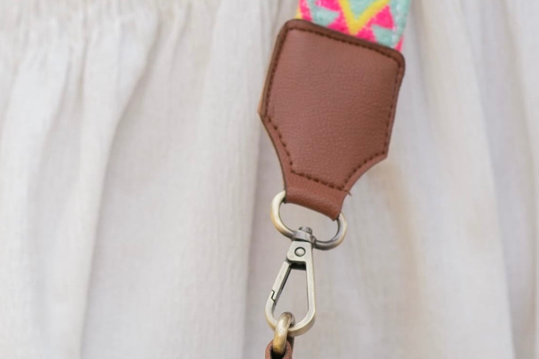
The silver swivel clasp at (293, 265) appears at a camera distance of 73.7 cm.
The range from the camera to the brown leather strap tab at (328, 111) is 74.2 cm.
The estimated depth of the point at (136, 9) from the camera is 80.2 cm.
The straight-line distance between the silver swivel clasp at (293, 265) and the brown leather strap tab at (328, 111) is 4.9 cm.
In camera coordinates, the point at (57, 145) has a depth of 81.4 cm.
